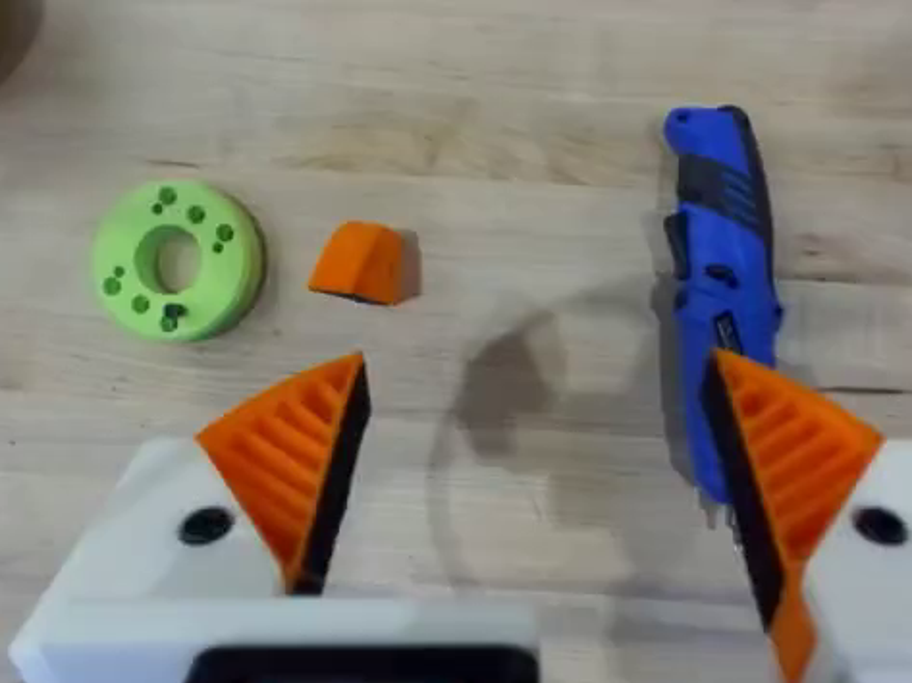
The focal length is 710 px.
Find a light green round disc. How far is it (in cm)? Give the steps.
Location: (166, 209)
Edge pixels: (93, 261), (263, 261)
Apparent span = 263 − 93 = 170 px
True span ≈ 9.1 cm
Depth = focal length × true span ÷ apparent span = 710 × 9.1 ÷ 170 = 38.0 cm
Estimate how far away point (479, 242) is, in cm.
39.8
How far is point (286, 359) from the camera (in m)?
0.401
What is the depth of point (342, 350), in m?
0.400
